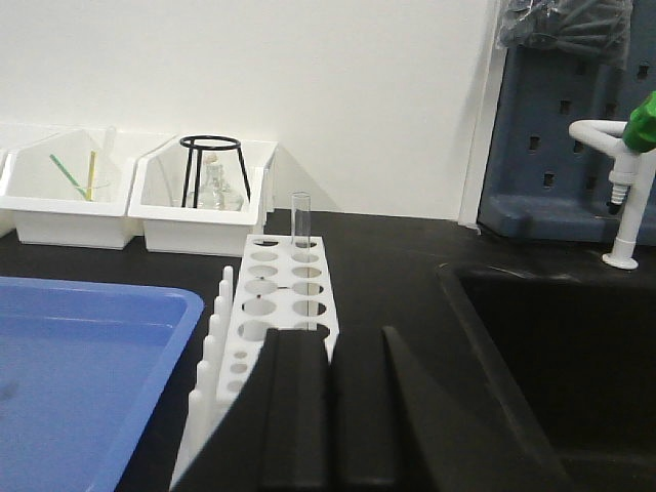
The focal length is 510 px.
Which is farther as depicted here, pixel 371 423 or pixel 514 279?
pixel 514 279

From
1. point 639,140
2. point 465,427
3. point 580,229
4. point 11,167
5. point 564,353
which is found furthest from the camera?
point 580,229

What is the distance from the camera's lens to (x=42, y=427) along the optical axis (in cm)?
35.1

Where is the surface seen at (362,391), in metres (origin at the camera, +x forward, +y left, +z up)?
(0.092, -0.006, -0.029)

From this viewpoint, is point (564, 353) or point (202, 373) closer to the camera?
point (202, 373)

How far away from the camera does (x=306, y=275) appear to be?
0.41 meters

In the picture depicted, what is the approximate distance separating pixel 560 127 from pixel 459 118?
149mm

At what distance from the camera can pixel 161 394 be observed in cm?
34.9

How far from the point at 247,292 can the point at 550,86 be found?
2.000 feet

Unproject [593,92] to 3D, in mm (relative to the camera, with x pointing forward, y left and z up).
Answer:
(761, -389, 203)

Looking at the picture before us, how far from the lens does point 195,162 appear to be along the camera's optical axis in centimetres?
71.9

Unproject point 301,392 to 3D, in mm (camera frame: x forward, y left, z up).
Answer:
(88, 5, -28)

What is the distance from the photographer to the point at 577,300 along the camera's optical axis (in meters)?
0.67

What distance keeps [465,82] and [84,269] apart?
59.5 cm

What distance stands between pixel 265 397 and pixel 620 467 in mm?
809

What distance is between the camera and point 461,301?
1.906 feet

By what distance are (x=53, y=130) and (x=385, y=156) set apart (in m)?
0.52

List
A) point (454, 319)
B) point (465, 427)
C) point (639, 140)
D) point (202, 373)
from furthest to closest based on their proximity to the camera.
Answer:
point (454, 319)
point (639, 140)
point (202, 373)
point (465, 427)

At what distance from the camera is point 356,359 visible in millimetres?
100

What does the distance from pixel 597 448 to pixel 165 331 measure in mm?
625

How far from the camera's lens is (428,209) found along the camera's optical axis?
85.3cm

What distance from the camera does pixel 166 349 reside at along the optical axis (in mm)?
400

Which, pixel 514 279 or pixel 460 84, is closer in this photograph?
pixel 514 279
